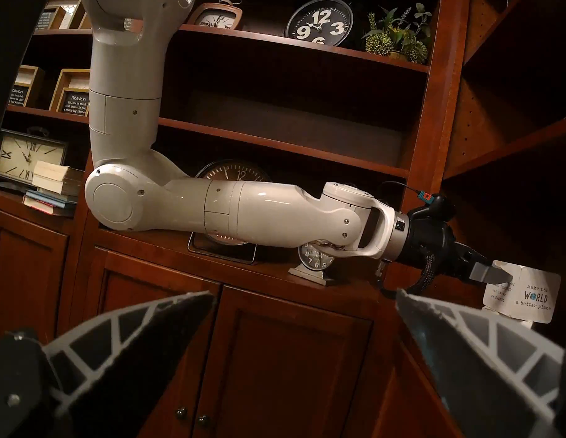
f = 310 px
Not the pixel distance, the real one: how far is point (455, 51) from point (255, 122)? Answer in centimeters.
61.1 centimeters
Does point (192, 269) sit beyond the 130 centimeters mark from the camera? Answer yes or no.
no
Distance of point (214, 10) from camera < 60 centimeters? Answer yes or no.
no
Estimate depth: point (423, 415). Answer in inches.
14.4 inches
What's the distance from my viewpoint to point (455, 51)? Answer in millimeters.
590 millimeters
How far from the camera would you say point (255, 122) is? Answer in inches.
38.5 inches
